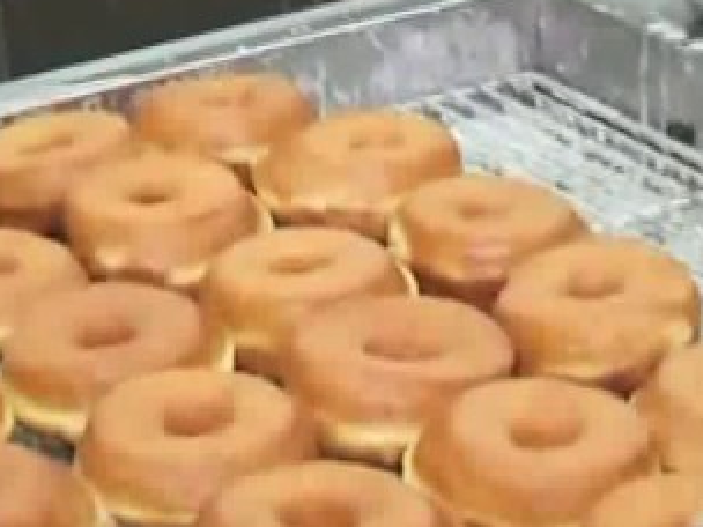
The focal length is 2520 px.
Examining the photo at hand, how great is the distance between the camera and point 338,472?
4.01 feet

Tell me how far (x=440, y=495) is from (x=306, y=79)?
51 centimetres

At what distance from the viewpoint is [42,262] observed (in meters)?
1.46

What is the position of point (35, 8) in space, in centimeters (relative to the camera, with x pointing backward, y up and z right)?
(-206, 21, -25)

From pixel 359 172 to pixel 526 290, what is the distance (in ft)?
0.58

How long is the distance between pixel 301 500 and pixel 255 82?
0.49 metres

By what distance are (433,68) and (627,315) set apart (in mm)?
372

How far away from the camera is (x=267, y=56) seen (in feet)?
5.51

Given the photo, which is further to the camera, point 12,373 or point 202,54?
point 202,54

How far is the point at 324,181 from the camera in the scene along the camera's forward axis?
5.03 ft

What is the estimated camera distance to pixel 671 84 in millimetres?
1609

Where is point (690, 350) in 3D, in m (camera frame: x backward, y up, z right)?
(-1.33, -0.05, 0.18)

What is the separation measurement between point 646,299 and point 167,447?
0.30m

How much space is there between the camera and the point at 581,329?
1.36 m

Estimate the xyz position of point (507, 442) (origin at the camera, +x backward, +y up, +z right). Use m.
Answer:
(-1.24, -0.09, 0.08)

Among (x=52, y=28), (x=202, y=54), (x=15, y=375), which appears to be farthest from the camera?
(x=52, y=28)

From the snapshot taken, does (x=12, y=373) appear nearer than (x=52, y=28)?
Yes

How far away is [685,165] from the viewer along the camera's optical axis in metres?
1.59

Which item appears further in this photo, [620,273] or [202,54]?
[202,54]

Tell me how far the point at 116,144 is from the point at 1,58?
517 millimetres

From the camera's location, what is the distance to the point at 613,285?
4.61ft

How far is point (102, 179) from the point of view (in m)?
1.52

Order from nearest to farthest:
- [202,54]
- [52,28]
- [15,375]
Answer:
[15,375], [202,54], [52,28]
